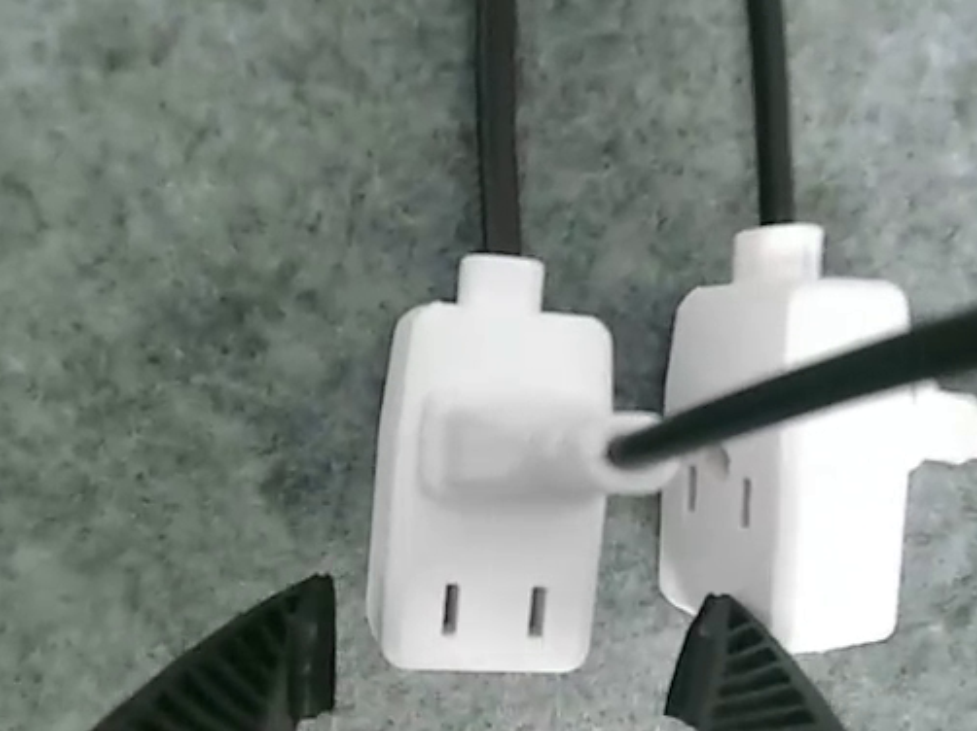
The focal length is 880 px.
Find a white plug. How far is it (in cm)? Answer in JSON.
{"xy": [497, 477], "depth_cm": 11.9}
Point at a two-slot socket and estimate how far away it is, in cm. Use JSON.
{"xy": [454, 588], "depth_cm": 12.5}
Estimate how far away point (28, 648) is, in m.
0.133
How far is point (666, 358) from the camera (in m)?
0.139
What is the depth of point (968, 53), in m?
0.137
